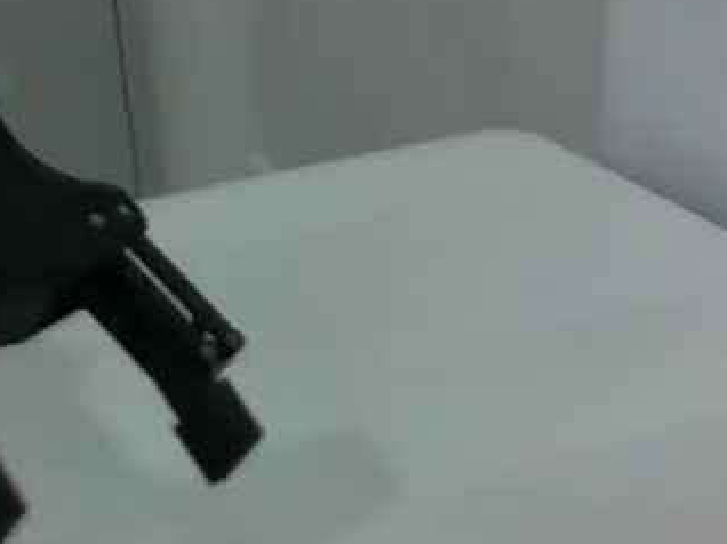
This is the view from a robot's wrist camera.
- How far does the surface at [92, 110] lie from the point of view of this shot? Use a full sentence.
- Relative to the camera, the surface at [92, 110] sits at a depth of 228.8 centimeters.
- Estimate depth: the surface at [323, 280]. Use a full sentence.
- The camera is separated from the surface at [323, 280] by 68.8 centimeters.
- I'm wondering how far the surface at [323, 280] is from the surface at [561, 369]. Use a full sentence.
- In the real scene, the surface at [561, 369] and the surface at [323, 280] are separated by 13.8 centimeters, point to point.
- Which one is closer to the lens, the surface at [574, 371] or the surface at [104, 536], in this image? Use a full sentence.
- In this photo, of the surface at [574, 371] and the surface at [104, 536], the one closer to the camera is the surface at [104, 536].
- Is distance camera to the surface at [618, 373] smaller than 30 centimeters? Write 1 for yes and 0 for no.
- 0
